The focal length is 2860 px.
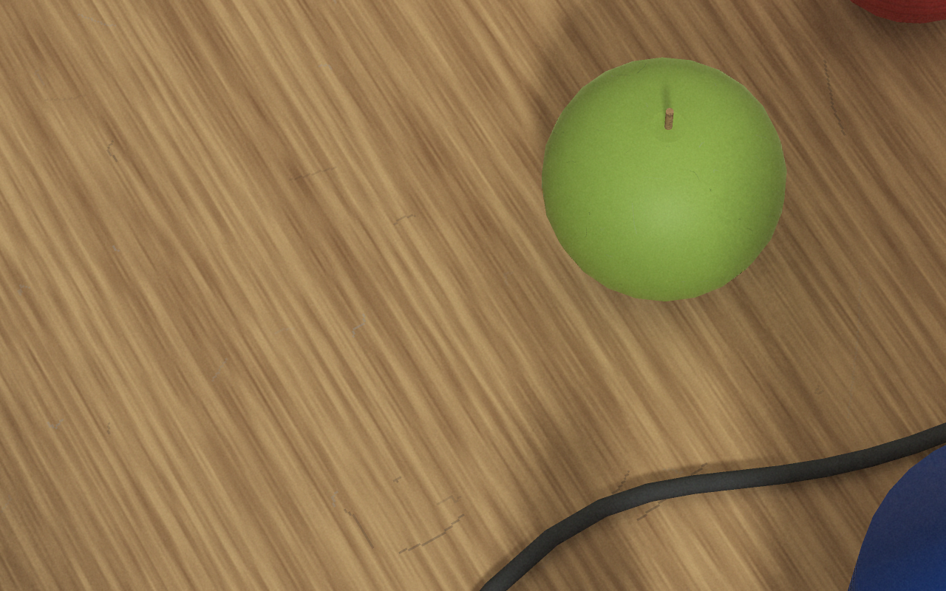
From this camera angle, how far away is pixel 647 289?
92.7 centimetres

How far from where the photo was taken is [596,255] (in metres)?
0.922

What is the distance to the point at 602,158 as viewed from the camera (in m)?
0.910

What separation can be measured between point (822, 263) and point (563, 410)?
0.103m

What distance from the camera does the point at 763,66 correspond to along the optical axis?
3.283 feet

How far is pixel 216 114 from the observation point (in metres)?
0.997

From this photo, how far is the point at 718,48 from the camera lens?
1004 mm

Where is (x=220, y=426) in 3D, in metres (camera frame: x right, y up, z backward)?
(-0.084, -0.043, -0.949)

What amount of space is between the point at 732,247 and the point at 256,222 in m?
0.170

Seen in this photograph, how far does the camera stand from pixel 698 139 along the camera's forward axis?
90.7 centimetres

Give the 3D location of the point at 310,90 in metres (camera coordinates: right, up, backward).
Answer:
(-0.057, 0.072, -1.000)

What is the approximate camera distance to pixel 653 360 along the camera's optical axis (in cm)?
95.5

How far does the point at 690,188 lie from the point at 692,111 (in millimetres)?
26

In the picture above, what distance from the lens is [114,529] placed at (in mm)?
934

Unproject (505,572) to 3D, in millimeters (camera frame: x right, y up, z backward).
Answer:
(10, -89, -919)

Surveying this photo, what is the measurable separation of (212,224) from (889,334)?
232mm

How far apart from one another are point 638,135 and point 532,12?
0.389 ft

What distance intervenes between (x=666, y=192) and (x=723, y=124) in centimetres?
3.0
